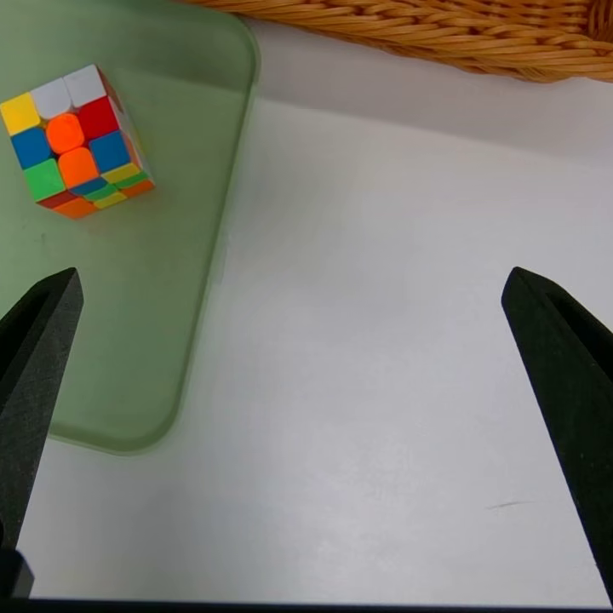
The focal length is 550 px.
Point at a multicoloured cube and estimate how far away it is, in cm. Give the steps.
Position in the image: (65, 120)
Edge pixels: (50, 82), (101, 208)
Size in pixels = sqrt((101 - 50)^2 + (208 - 82)^2) = 136 px
Actual size: about 7.2 cm
Distance = focal length * actual size / size in pixels = 550 * 7.2 / 136 = 29.1 cm
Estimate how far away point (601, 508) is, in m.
0.084
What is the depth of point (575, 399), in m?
0.091
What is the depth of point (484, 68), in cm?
31.5
